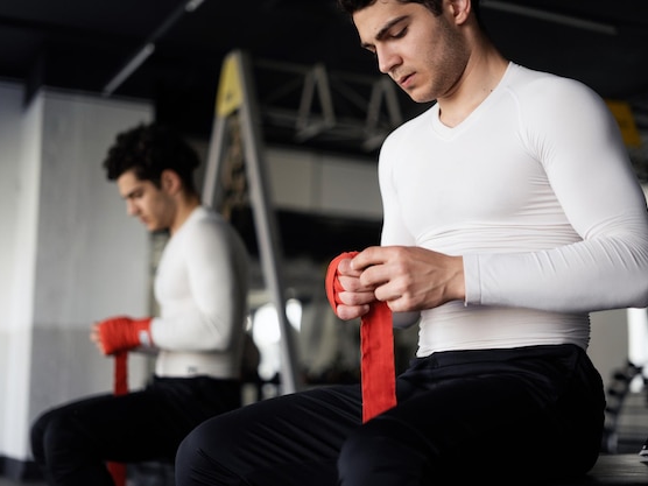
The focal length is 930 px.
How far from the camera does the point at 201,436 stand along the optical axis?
134 centimetres

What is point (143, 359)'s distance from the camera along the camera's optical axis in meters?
6.89

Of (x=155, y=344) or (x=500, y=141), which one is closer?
(x=500, y=141)

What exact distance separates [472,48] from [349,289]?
0.47 meters

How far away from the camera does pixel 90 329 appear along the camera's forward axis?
6.59 m

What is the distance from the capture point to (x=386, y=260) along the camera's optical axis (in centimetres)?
118

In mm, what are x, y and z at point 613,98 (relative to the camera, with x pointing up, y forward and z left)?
(1277, 8195, -2558)

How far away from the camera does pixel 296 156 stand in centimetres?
902

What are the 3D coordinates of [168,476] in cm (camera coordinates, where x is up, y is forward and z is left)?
(-129, 514, 86)

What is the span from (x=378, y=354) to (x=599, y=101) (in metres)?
0.47

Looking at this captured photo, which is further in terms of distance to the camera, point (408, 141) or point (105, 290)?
point (105, 290)

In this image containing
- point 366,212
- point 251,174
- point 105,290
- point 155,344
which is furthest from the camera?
point 366,212

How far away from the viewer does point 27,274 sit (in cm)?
664

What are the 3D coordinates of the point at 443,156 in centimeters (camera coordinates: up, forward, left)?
(13, 140, -18)

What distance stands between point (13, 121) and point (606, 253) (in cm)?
666

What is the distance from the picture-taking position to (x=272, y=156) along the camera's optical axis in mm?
8914

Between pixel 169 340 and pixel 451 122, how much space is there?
131 centimetres

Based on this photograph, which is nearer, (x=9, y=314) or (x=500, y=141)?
(x=500, y=141)

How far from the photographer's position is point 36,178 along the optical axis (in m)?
6.60

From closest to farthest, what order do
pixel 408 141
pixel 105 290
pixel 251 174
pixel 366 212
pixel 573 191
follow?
pixel 573 191 → pixel 408 141 → pixel 251 174 → pixel 105 290 → pixel 366 212

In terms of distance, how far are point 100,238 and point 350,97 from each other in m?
2.40

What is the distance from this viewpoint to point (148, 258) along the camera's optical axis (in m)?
6.95

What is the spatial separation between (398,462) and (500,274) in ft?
0.91
